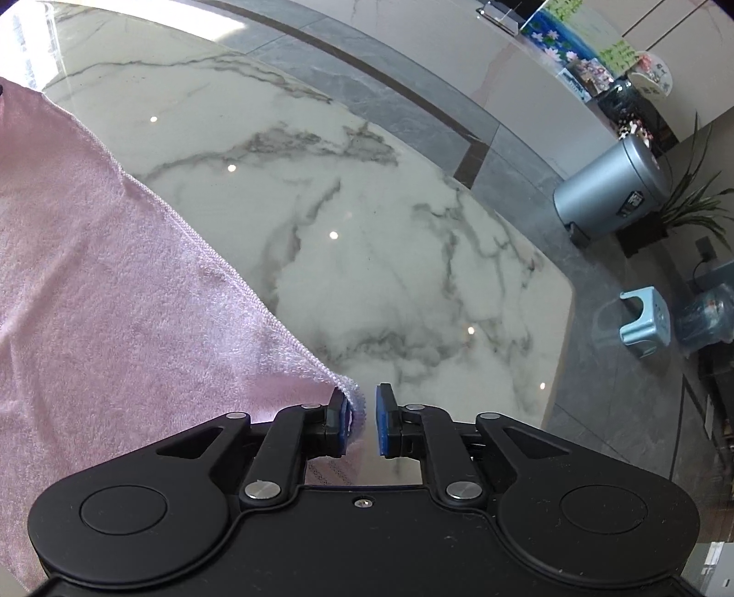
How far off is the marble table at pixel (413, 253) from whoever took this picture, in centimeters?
Roughly 26.1 centimeters from the viewpoint.
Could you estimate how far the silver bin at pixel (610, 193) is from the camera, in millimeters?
It's about 796 millimeters away.
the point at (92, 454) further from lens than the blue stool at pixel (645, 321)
No.
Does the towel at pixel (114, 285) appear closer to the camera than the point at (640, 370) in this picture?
Yes.
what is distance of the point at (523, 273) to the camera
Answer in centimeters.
30.0 centimeters, roughly.
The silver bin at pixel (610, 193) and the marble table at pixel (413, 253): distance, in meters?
Roughly 0.936 meters.
